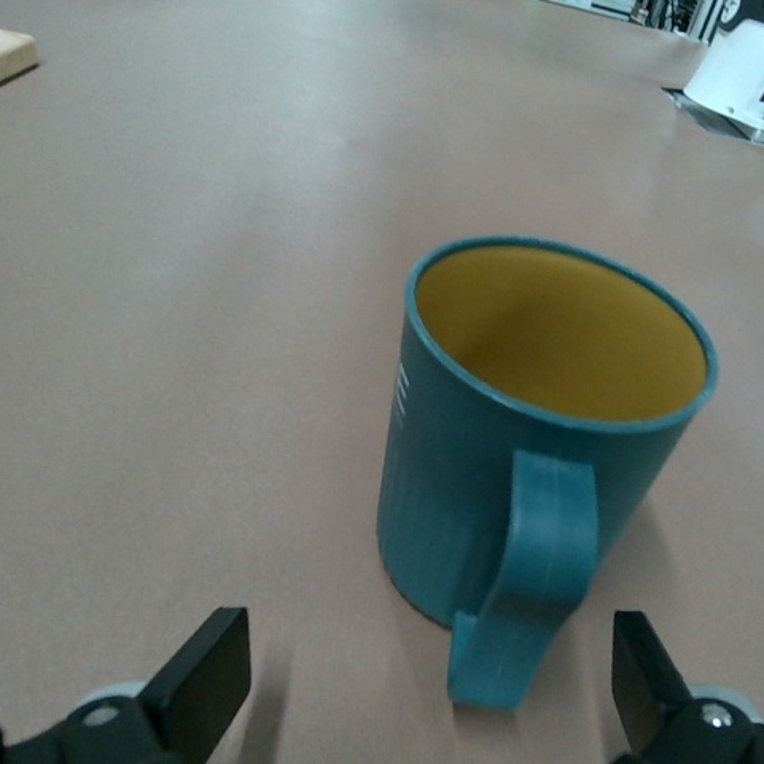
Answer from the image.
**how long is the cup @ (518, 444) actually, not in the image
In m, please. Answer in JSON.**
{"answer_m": 0.118}

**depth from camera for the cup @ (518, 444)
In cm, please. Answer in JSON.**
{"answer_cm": 12.9}

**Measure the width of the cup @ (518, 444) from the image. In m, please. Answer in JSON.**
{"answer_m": 0.068}

